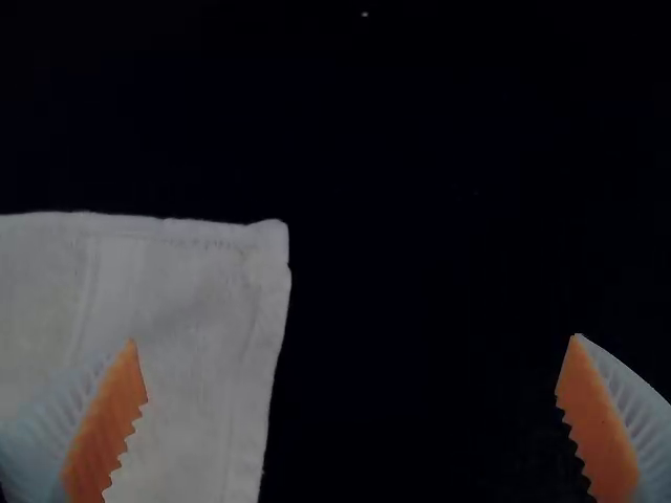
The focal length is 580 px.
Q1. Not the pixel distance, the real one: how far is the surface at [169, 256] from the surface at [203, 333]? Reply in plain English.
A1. About 34 mm, straight-line.

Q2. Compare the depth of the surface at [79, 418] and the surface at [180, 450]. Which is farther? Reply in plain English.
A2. The surface at [180, 450] lies farther out.

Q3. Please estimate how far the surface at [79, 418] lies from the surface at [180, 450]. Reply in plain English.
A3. 122 mm or so.

